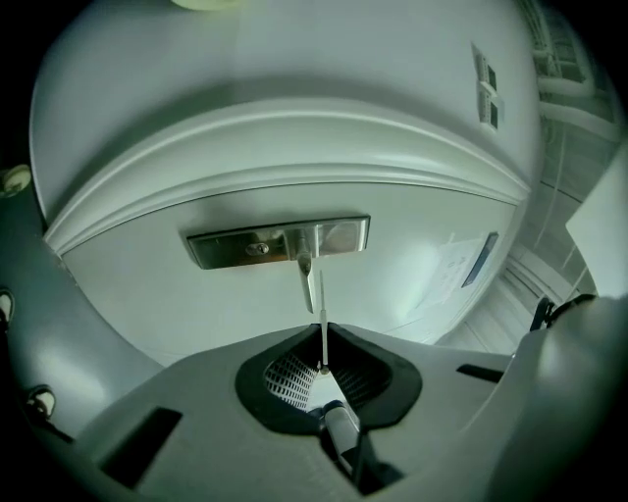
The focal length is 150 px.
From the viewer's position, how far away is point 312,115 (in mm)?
142

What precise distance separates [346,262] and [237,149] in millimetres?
273

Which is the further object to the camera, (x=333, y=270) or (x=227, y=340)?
(x=227, y=340)

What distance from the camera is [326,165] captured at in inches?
7.74

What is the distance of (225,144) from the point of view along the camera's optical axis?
0.146 metres

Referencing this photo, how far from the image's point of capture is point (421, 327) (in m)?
0.669

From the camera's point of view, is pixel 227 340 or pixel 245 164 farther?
pixel 227 340

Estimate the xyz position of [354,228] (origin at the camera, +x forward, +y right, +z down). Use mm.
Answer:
(259, 64, -37)

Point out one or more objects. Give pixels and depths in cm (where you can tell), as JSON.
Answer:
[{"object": "plate", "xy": [280, 242], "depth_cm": 24.4}, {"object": "key", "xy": [323, 325]}]

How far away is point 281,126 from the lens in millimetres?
147

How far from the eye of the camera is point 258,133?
14.7 cm

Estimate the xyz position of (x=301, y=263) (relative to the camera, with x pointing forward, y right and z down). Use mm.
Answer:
(210, -24, 19)

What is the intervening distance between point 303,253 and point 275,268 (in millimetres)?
102

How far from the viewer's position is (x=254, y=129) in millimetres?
143

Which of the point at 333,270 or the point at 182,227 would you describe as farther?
the point at 333,270

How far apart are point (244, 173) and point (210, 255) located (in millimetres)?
155

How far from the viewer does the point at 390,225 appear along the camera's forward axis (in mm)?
282

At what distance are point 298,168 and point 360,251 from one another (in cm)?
19.8
